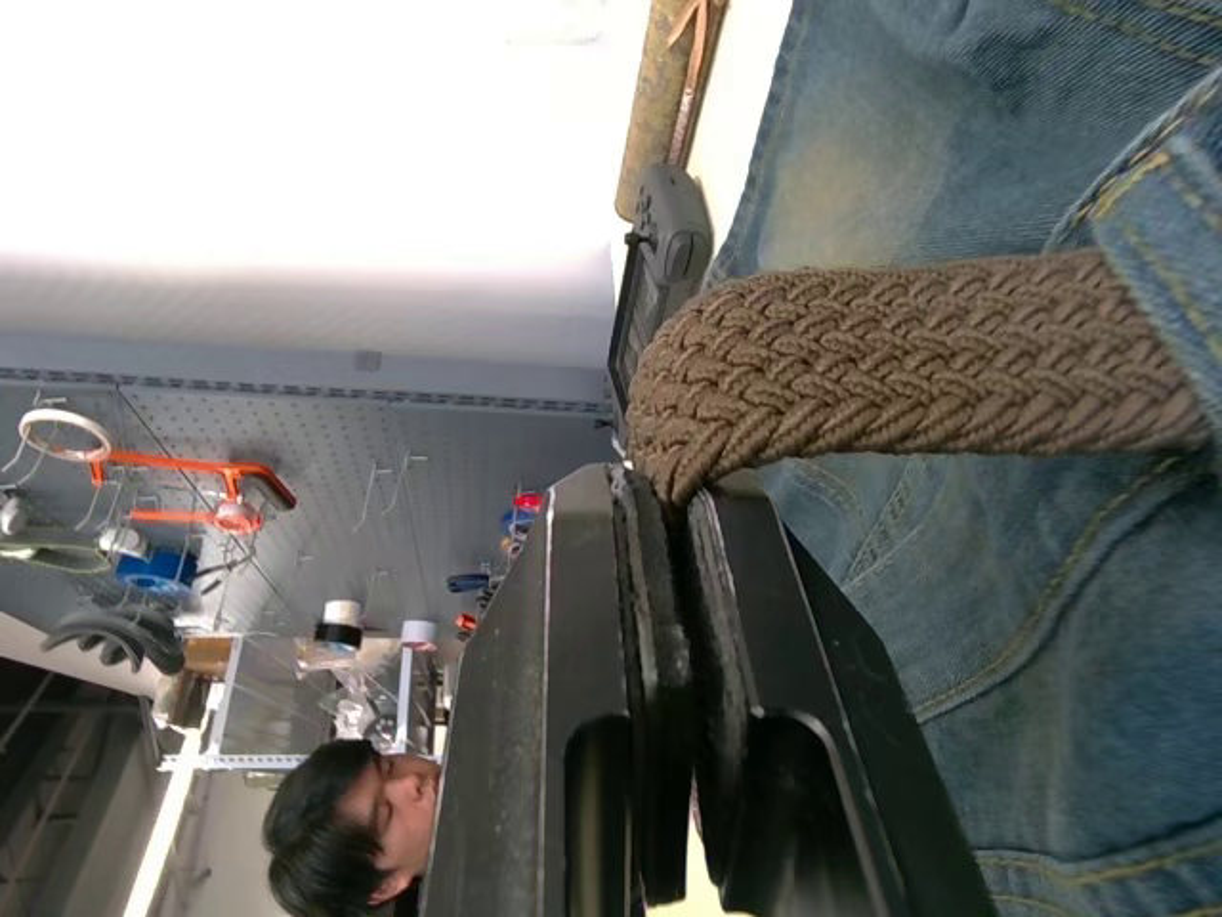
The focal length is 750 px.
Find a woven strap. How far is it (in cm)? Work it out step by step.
Position in the image: (995, 354)
Endpoints: (631, 399), (1160, 340)
Apparent size = √((1160 − 631)² + (399 − 340)²) = 532 px
True size ≈ 6.0 cm
Distance from the camera = focal length × true size / apparent size = 750 × 6.0 / 532 = 8.5 cm
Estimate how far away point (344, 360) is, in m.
0.931
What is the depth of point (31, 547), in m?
1.141
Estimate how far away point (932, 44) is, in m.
0.203
